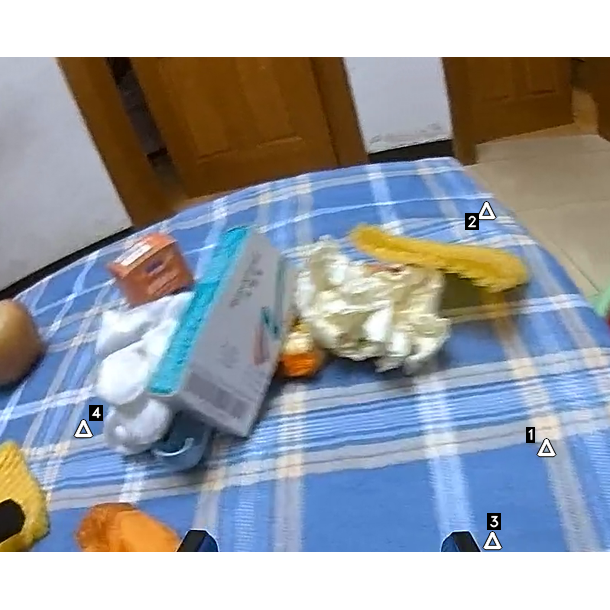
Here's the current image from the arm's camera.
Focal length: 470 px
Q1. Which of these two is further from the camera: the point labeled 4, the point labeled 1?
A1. point labeled 4

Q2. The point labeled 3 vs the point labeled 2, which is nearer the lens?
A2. point labeled 3

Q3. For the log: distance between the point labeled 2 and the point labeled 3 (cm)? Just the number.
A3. 26.2

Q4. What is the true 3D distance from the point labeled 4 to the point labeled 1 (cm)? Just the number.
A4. 25.4

